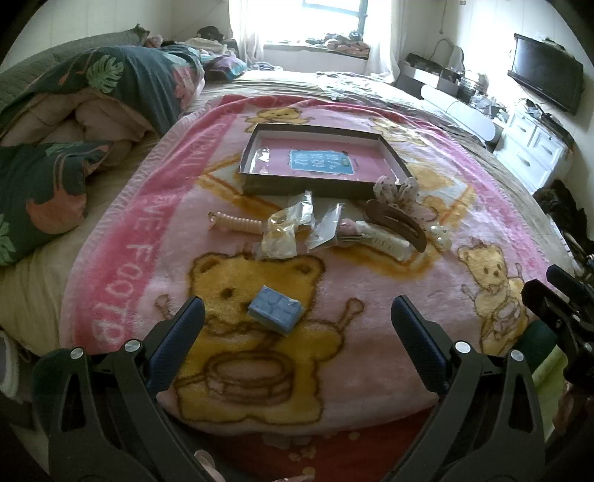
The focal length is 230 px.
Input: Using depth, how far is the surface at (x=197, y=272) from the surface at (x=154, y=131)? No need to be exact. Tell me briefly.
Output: 42 centimetres or so.
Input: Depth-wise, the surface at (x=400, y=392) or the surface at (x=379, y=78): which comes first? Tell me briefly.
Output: The surface at (x=400, y=392), I think.
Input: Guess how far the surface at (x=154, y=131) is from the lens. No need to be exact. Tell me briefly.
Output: Estimated at 44 centimetres.
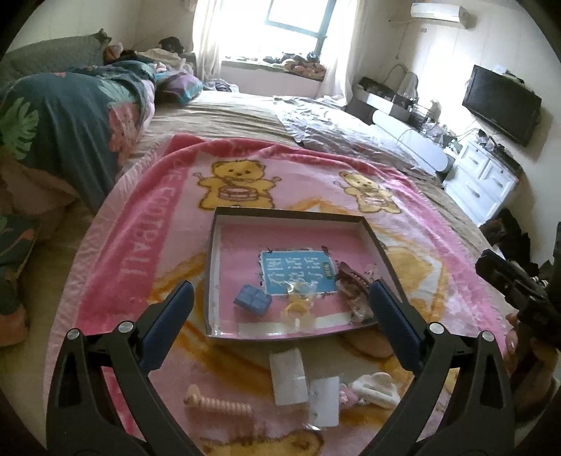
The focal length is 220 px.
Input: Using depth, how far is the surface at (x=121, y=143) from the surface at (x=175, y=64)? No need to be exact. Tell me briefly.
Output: 183 centimetres or so.
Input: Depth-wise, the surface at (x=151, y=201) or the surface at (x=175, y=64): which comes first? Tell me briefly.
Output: The surface at (x=151, y=201), I think.
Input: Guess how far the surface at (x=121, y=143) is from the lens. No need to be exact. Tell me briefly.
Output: Estimated at 33 centimetres.
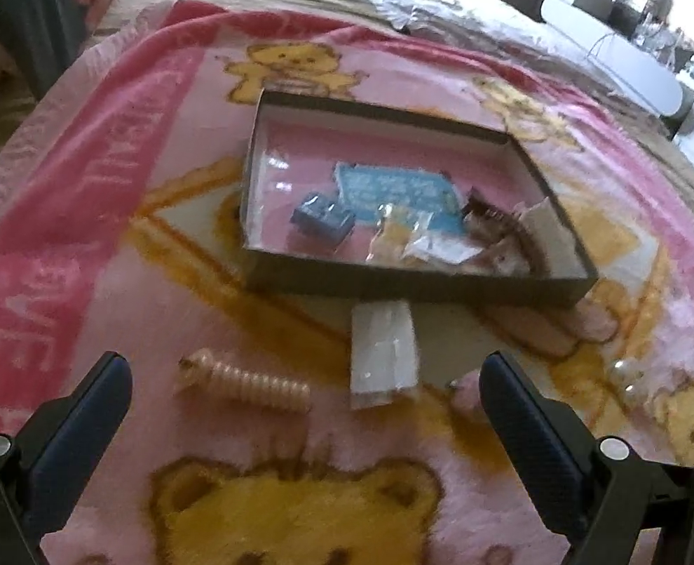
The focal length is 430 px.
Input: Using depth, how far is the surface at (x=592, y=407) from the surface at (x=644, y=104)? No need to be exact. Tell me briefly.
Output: 182 centimetres or so.
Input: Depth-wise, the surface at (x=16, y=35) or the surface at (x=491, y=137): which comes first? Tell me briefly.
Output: The surface at (x=16, y=35), I think.
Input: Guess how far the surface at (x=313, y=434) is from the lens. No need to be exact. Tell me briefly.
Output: Estimated at 23 centimetres.
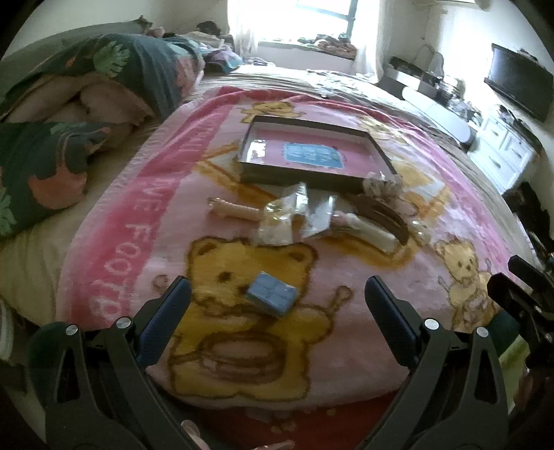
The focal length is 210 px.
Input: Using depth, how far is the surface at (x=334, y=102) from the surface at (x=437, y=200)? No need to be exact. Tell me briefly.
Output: 56 centimetres or so.
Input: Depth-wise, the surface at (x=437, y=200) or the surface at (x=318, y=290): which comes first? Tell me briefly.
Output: The surface at (x=318, y=290), I think.
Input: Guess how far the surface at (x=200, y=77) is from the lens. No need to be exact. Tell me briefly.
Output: Estimated at 76 centimetres.
